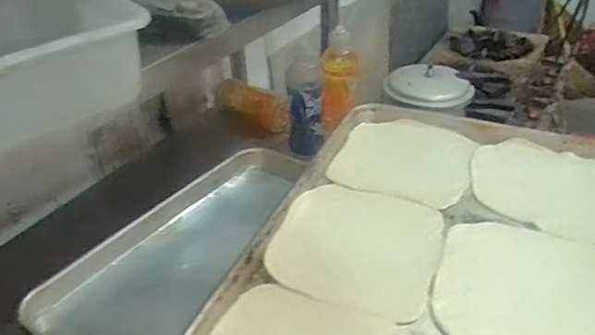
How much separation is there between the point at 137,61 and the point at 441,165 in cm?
41.2

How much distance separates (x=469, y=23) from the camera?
2.74 m

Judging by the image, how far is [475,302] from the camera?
53.1cm

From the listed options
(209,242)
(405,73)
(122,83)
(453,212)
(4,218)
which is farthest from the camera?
(405,73)

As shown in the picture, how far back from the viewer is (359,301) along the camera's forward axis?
1.790 feet

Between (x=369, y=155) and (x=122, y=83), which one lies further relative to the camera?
(x=369, y=155)

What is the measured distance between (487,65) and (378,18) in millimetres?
667

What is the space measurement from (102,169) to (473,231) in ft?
2.33

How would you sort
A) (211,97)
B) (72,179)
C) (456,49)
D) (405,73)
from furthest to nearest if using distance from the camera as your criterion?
(456,49) → (405,73) → (211,97) → (72,179)

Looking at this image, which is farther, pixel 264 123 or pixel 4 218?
pixel 264 123

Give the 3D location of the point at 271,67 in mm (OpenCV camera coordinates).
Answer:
(-71, -269, 1452)

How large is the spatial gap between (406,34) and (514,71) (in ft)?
1.58

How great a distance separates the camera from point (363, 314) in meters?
0.53

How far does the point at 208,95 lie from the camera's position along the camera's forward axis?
1220 mm

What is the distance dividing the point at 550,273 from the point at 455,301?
0.10 meters

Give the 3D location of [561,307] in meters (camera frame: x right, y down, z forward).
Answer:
(0.248, 0.132, 0.510)

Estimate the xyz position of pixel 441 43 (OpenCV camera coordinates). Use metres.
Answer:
(0.643, -0.552, 2.424)

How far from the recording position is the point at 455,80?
1.70 metres

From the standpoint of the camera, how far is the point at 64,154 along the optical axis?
0.95 m

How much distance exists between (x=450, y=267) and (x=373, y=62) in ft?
4.88

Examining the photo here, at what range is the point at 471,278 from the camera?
0.56m

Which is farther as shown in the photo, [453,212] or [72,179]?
[72,179]

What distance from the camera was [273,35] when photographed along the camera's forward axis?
142.2cm
